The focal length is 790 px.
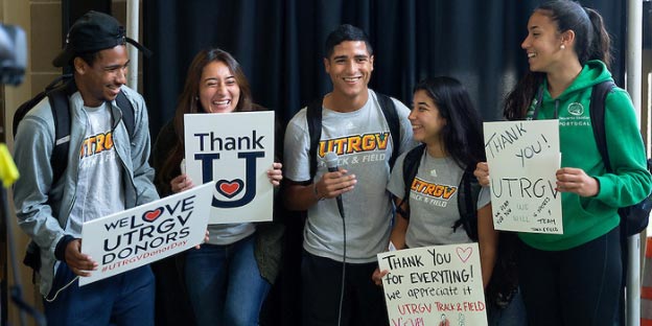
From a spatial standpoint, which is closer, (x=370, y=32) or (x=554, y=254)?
(x=554, y=254)

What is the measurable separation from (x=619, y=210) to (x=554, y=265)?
10.9 inches

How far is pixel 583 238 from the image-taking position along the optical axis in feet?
8.15

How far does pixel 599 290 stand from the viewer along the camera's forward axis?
248cm

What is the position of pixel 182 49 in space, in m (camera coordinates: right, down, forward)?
(-0.61, -0.48, 3.33)

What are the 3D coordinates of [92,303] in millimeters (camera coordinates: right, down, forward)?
(-751, 452, 2527)

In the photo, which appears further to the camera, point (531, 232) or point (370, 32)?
point (370, 32)

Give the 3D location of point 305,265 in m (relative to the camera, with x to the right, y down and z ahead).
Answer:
(-0.08, 0.38, 2.90)

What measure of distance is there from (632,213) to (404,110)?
0.86 meters

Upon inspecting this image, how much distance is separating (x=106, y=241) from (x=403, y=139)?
1107 millimetres

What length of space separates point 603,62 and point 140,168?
1603 mm

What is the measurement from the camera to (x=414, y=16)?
10.5 ft

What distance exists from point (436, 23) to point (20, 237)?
6.66 ft

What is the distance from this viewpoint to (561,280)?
99.7 inches

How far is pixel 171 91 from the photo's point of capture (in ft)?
10.9

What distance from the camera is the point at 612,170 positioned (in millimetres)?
2455

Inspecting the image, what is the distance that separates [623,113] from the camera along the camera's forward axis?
2408 millimetres

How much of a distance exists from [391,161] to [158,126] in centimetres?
107

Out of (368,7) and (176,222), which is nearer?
(176,222)

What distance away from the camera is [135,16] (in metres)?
3.16

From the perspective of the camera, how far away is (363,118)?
282 cm
